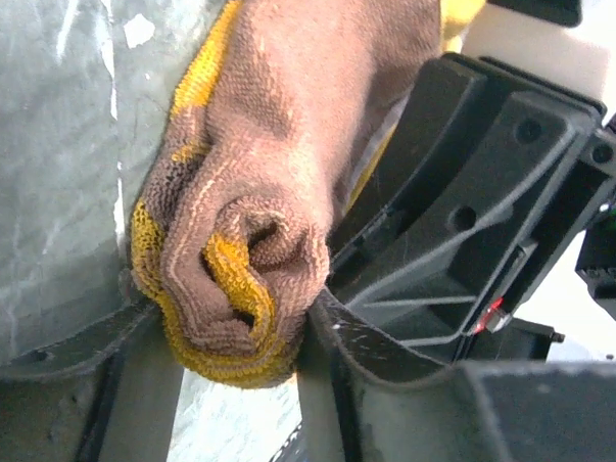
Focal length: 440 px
gripper has to go left to reach the towel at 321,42? Return a boolean.
false

how far do the fingers have to go forward to get to the towel
6 centimeters

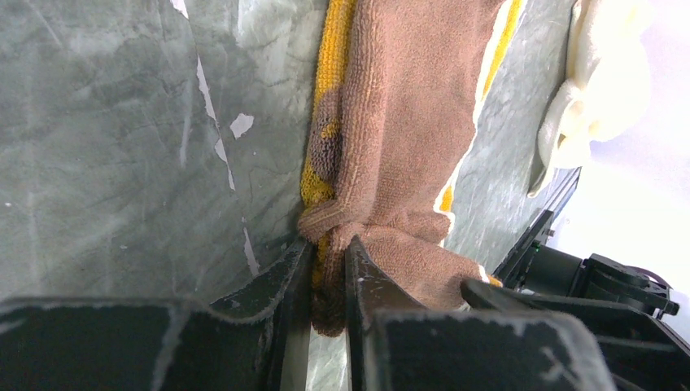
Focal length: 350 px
gripper has to go left to reach the brown towel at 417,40? Return a boolean.
false

how far do the fingers have to go forward to get to the brown towel
6 centimeters

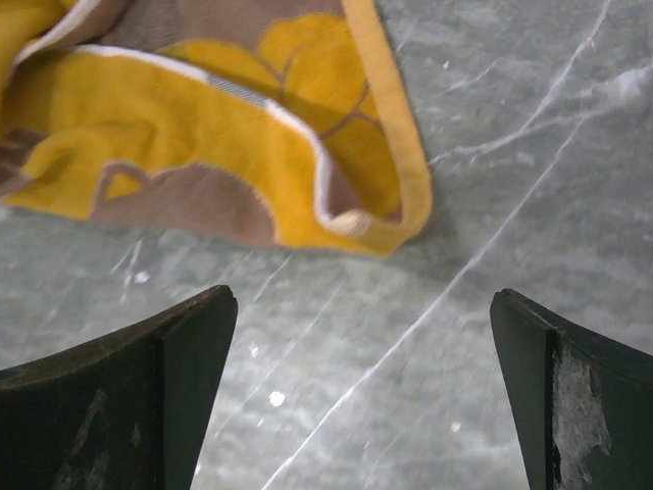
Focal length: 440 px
gripper has to go left to reach the towel at 204,116? Return a boolean.
true

how far do the fingers have to go forward to get to the towel at 204,116
13 centimeters

